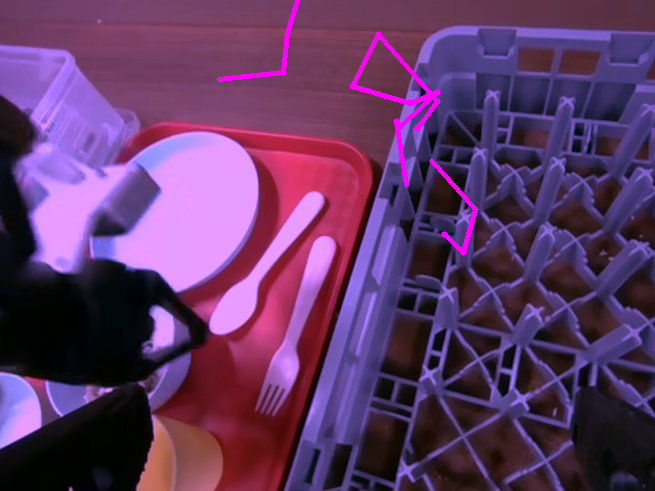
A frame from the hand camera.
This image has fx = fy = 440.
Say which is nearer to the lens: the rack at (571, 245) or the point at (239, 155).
the rack at (571, 245)
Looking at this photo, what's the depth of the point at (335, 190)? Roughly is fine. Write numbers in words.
forty-two centimetres
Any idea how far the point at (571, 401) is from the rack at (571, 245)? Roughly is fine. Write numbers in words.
eleven centimetres
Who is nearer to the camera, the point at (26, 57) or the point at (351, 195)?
the point at (351, 195)
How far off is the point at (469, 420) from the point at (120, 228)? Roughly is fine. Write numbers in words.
twenty-six centimetres
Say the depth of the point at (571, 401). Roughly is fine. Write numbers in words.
twenty-nine centimetres
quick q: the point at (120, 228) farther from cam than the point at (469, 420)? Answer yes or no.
no
